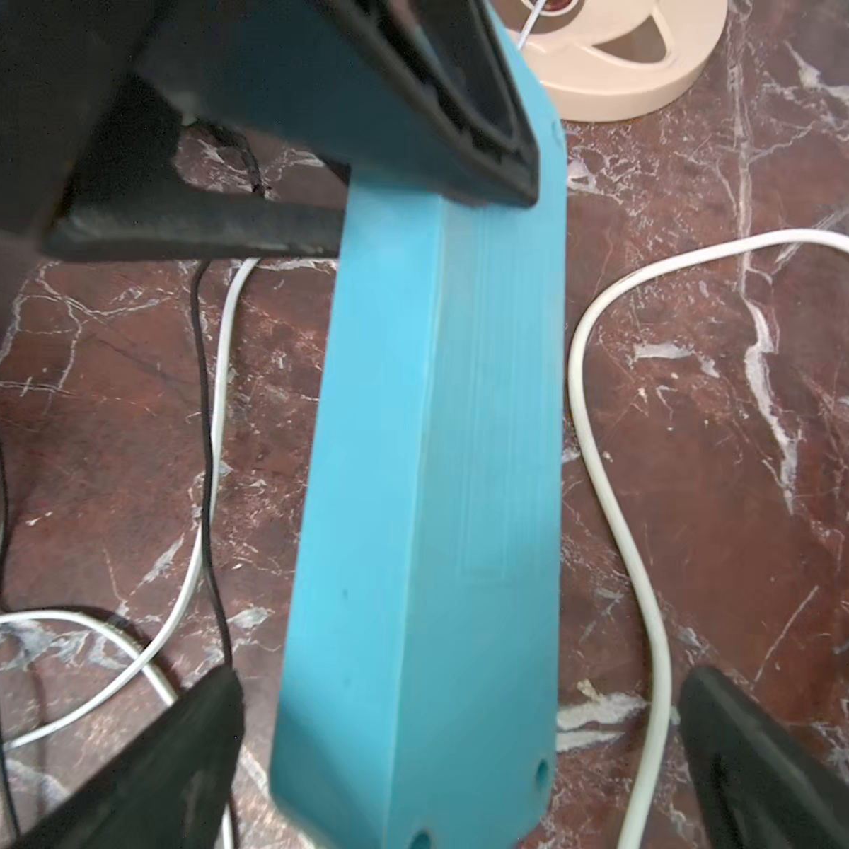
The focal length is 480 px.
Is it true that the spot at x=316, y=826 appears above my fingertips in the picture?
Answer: No.
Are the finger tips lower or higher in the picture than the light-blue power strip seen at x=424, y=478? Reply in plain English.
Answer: In the picture, the finger tips appear lower than the light-blue power strip seen at x=424, y=478.
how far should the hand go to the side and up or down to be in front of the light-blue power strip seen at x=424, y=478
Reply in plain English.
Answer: Translate 0.3 in to the left and 1.6 in up.
